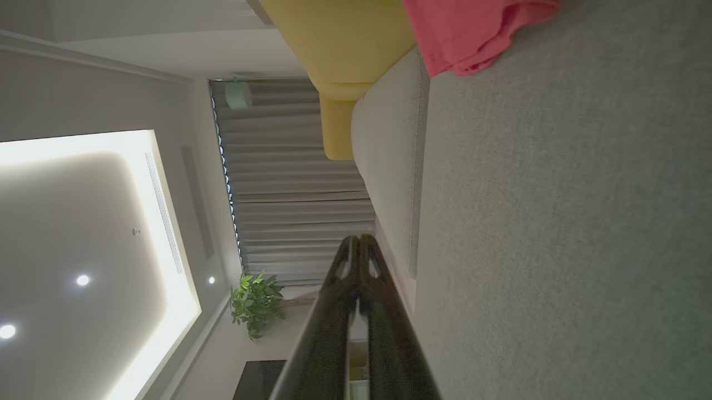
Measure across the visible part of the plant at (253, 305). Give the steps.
Actual size ~ 71.3 cm
Opposite edges: (232, 322), (278, 285)
Size in the image = sqrt((278 - 232)**2 + (322 - 285)**2) = 59 px
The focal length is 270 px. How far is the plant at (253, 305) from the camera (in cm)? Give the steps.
Depth = focal length * actual size / size in the image = 270 * 71.3 / 59 = 326.3 cm
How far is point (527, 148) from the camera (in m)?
0.16
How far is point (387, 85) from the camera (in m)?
0.74
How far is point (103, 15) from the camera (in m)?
1.43
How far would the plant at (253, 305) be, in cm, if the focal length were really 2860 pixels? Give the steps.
Depth = focal length * actual size / size in the image = 2860 * 71.3 / 59 = 3456.2 cm
